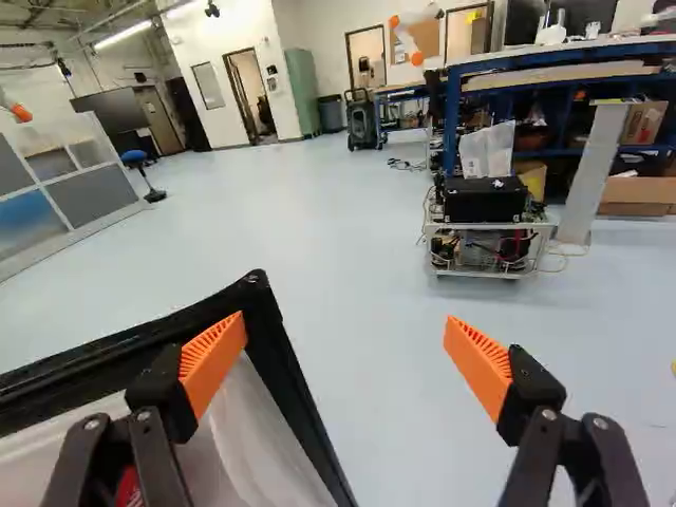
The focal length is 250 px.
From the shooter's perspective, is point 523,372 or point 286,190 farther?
point 286,190

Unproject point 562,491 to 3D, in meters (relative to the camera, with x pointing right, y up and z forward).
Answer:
(0.541, -0.574, 0.609)

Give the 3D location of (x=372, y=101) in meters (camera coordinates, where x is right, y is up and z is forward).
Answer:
(0.423, 2.737, 4.275)

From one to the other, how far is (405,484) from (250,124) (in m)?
7.956

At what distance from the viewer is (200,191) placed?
3754 mm

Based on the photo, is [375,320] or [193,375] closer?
[193,375]

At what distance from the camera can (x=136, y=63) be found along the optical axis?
21.688 ft

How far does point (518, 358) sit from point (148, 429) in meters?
0.165

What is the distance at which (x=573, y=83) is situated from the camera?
1.521 m

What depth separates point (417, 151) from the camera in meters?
3.859

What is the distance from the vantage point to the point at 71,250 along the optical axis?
102.15 inches

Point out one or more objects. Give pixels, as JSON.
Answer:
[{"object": "fridge door", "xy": [290, 391]}]

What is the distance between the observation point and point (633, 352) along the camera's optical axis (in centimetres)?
90.1

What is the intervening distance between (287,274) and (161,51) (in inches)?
352.95

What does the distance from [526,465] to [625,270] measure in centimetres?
176.8

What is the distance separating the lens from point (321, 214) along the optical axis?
239.9 cm

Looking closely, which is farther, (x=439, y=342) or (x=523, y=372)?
(x=439, y=342)

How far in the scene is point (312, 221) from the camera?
7.575 feet
